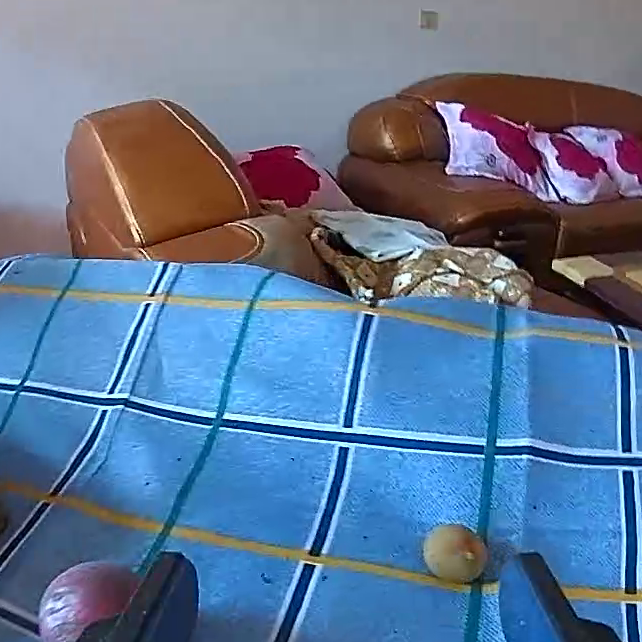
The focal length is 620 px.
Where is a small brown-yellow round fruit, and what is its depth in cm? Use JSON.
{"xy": [451, 549], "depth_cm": 27.1}
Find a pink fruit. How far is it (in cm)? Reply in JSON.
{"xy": [85, 594], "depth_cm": 21.2}
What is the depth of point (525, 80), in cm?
257.2
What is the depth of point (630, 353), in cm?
33.7
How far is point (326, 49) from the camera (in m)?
2.347
